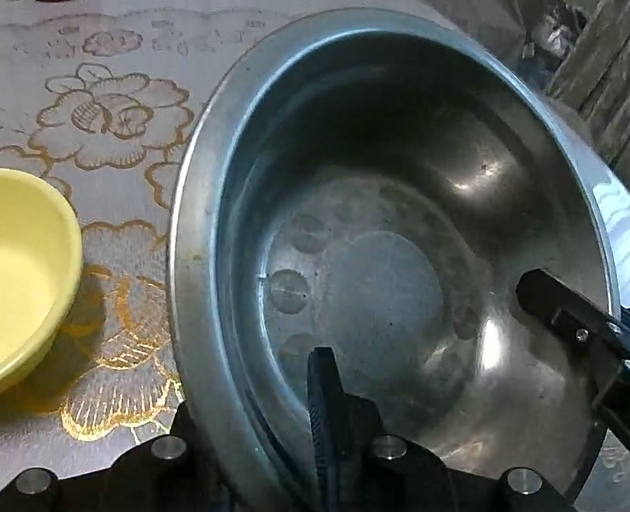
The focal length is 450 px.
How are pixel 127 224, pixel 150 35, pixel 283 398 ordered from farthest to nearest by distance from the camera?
pixel 150 35
pixel 127 224
pixel 283 398

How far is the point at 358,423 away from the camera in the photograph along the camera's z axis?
90mm

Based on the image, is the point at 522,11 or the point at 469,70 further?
the point at 522,11

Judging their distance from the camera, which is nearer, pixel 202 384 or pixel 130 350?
pixel 202 384

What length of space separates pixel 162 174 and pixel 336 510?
226mm

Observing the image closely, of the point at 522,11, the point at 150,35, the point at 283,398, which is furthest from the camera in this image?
the point at 522,11

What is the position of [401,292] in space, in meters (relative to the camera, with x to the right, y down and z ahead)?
(0.033, 0.014, 0.170)

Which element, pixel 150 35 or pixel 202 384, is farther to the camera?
pixel 150 35

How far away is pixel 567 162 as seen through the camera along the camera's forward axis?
160 mm

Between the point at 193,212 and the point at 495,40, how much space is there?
80.52 inches

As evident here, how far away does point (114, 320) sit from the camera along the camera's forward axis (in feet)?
0.61

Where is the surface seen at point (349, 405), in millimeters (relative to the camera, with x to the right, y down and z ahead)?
(8, 33, 95)

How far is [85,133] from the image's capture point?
0.26m

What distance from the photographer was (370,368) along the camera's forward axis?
15.7cm

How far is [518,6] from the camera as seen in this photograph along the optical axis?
5.392 feet

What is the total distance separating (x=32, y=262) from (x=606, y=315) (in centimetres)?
24.8

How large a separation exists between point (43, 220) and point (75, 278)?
1.64 inches

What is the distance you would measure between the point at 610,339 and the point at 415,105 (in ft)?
0.36

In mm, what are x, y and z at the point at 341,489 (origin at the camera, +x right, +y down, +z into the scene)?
(5, 41, 70)

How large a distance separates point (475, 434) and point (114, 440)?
14.1 cm

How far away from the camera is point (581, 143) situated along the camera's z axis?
43.2 cm

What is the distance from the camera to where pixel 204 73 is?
33.2 cm

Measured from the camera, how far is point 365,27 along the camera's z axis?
12.4cm
